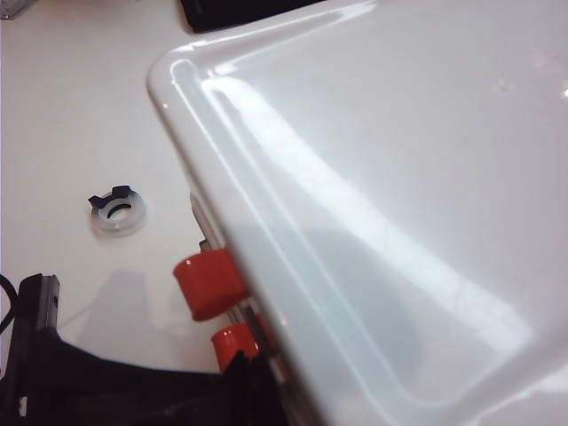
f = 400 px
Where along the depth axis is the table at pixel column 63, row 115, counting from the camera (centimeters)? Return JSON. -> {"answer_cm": 50.9}
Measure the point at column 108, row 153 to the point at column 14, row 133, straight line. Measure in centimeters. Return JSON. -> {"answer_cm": 13.7}
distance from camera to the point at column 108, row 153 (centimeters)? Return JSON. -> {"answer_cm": 46.0}
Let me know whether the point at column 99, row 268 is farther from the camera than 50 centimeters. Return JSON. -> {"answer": false}
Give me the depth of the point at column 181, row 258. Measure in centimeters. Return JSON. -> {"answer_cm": 36.7}
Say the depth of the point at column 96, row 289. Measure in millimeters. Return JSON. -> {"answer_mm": 352}
